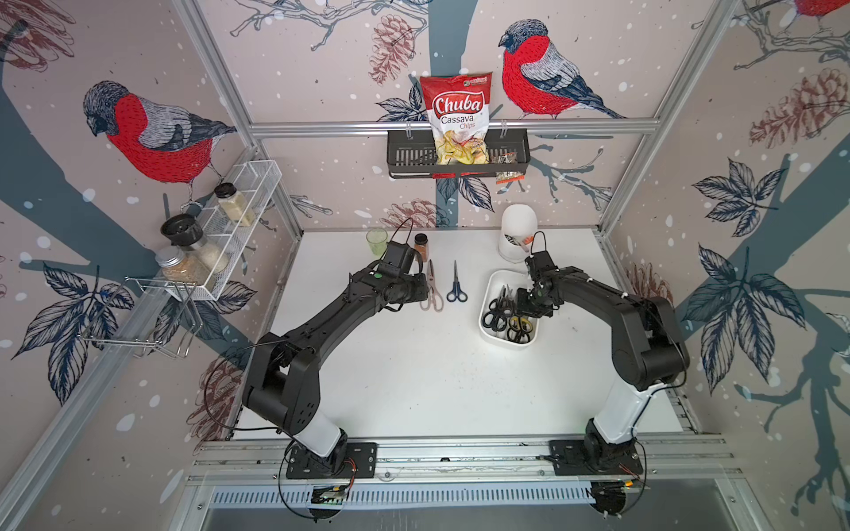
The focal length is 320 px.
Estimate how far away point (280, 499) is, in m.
0.703
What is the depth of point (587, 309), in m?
0.632
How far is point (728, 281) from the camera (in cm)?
75.2
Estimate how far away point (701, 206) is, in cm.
81.3
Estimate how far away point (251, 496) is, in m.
0.710
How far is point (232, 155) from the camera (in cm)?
93.1
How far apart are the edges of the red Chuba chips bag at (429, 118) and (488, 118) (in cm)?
15.6
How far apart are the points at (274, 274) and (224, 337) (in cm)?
31.9
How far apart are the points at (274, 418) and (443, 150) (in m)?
0.729
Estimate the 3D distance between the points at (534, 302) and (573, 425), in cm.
31.7
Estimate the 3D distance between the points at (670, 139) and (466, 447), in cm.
102.4
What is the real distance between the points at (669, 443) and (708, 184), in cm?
63.9
